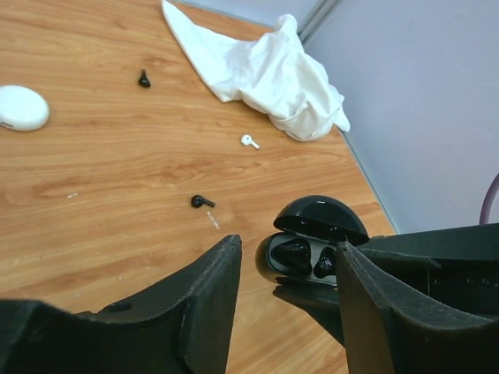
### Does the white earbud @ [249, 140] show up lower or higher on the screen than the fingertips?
higher

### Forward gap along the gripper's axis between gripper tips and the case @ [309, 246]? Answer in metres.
0.007 metres

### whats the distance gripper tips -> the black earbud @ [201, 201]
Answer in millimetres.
303 millimetres

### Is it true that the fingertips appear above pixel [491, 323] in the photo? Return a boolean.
true

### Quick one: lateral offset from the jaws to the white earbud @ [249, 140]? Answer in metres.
0.067 metres to the left

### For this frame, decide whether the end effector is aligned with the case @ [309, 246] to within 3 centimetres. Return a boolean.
true

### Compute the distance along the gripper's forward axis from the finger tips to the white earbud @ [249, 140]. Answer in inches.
13.4 inches

